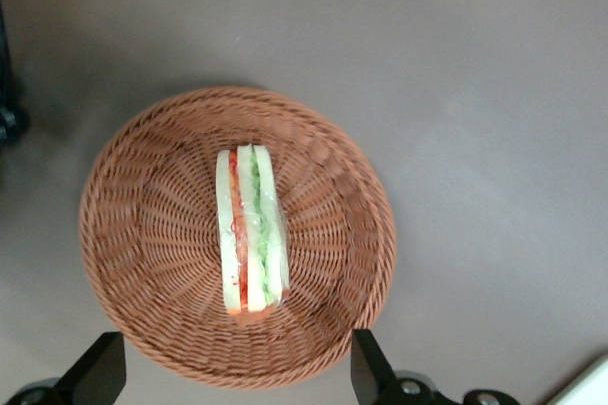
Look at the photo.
State the position of the sandwich relative to the fingertips of the gripper as x, y, z values in cm, with the camera axes being x right, y down, z forward.
(-2.0, -3.3, 15.9)
